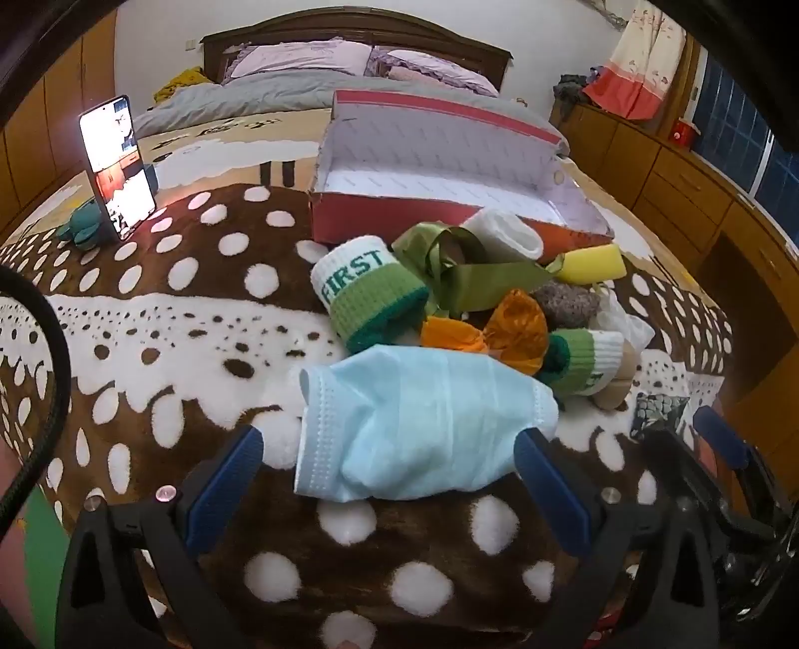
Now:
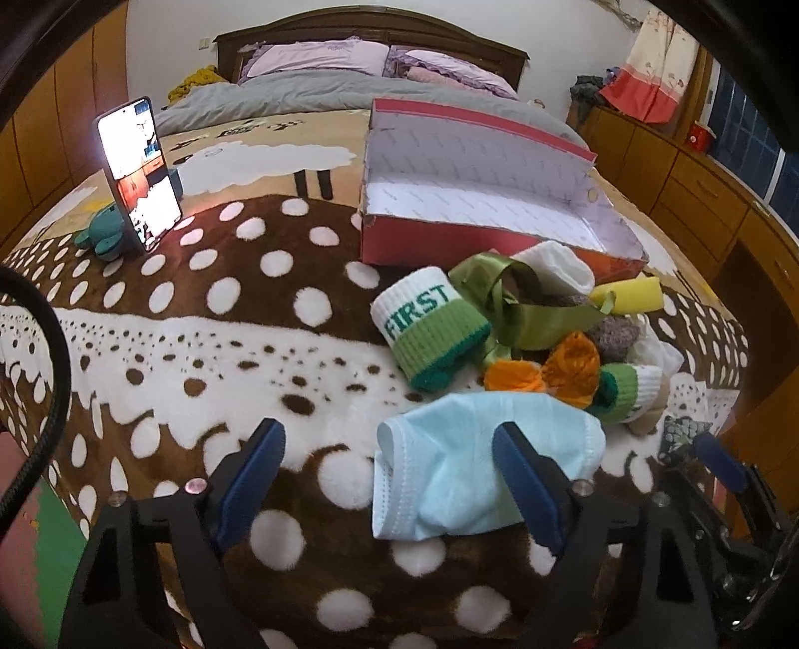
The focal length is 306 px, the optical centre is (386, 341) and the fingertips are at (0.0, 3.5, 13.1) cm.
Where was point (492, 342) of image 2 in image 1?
[433, 308]
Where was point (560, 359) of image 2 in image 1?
[500, 318]
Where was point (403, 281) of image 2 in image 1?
[339, 248]
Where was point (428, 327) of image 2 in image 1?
[360, 289]
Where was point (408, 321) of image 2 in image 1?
[341, 284]
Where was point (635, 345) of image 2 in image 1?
[598, 316]
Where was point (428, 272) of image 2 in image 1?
[364, 240]
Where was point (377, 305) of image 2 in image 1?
[316, 273]
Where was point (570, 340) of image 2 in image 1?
[508, 297]
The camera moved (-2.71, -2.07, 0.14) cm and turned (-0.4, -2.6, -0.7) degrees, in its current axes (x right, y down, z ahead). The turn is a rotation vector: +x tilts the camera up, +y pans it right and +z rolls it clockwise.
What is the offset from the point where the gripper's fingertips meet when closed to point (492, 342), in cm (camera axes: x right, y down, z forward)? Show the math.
Match in image 1: (433, 308)
Lens distortion: too large to triangulate
Depth by eye ≈ 16.8 cm
Right of the camera ≈ 6.1 cm
Down from the camera ≈ 0.1 cm
From the fingertips = (right, down, depth) - fingertips = (6.1, 0.1, 16.8) - (0.0, 3.5, 13.1) = (6.1, -3.4, 3.7) cm
Between the fingers? no
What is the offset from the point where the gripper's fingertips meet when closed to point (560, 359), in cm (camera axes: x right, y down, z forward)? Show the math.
Match in image 1: (500, 318)
Lens distortion: too large to triangulate
Depth by eye ≈ 14.0 cm
Right of the camera ≈ 9.0 cm
Down from the camera ≈ 0.9 cm
From the fingertips = (right, down, depth) - fingertips = (9.0, 0.9, 14.0) - (0.0, 3.5, 13.1) = (9.0, -2.6, 0.9) cm
Between the fingers? no
